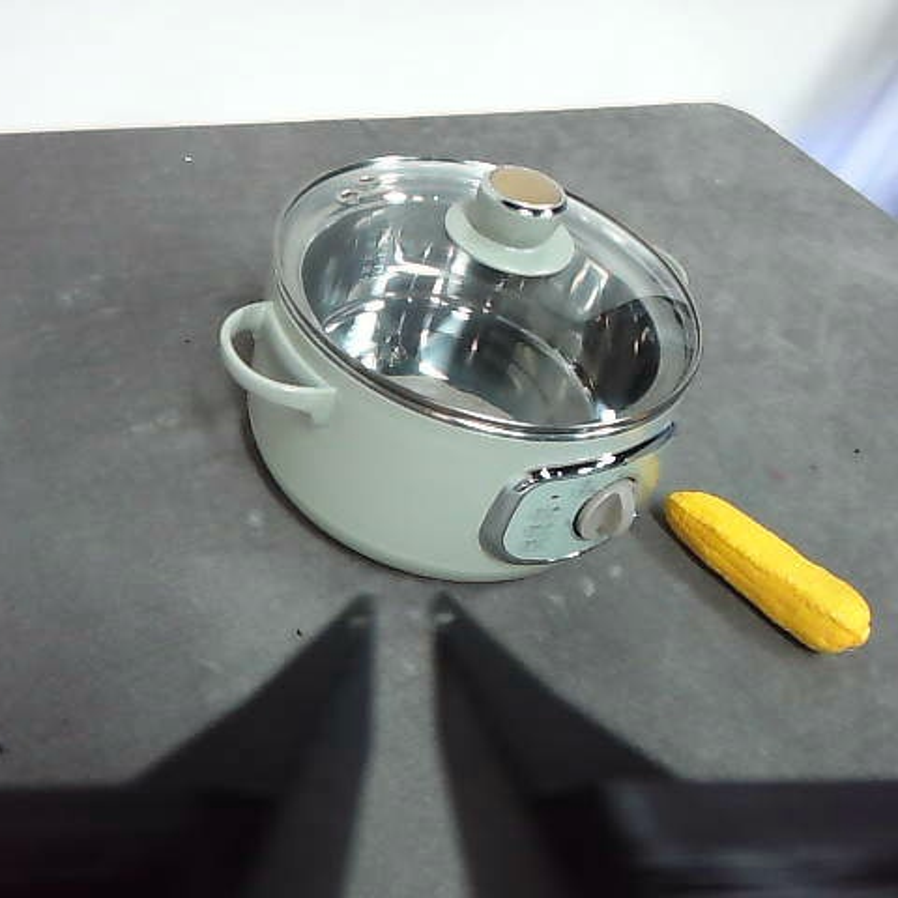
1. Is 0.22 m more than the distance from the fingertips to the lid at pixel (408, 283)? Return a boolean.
False
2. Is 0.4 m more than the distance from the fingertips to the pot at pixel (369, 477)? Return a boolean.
True
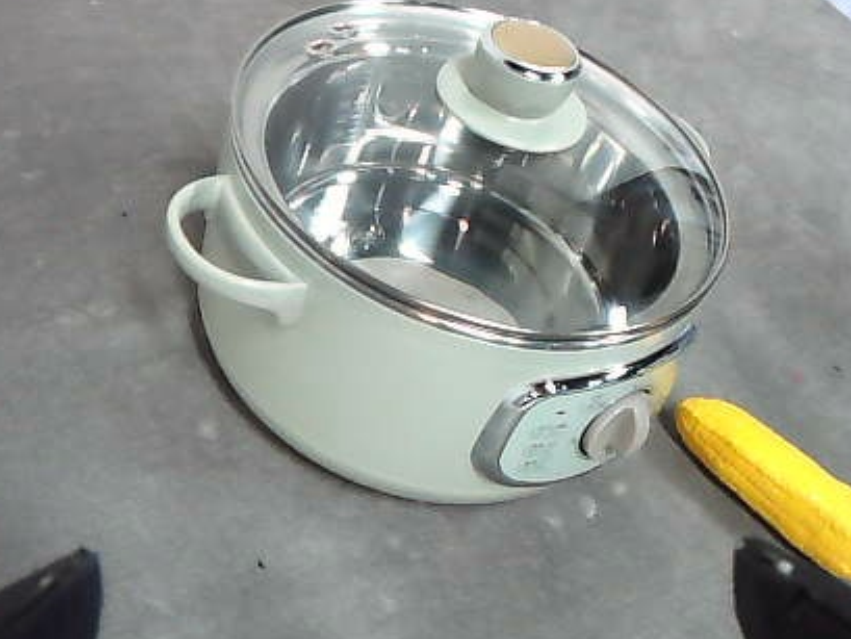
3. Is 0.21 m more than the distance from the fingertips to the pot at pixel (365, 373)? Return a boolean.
False
